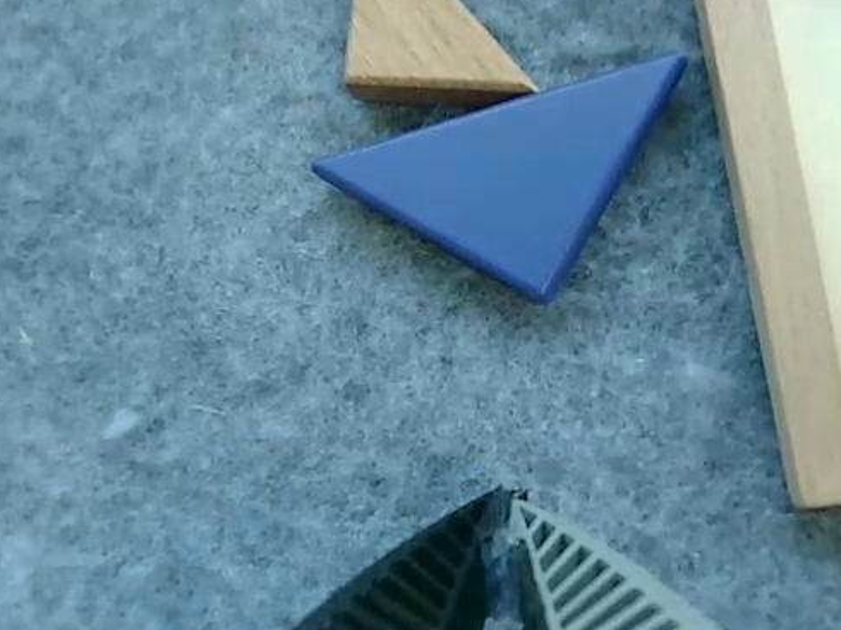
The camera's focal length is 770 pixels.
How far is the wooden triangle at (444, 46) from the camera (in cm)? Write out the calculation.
Actual size ≈ 2.7 cm
Edge pixels: (346, 43), (504, 48)
Size in the image = √((504 - 346)² + (48 - 43)²) = 158 px
Distance from the camera = focal length · actual size / size in the image = 770 · 2.7 / 158 = 13.2 cm
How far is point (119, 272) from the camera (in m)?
0.14
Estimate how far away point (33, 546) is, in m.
0.14
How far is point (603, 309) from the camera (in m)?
0.13
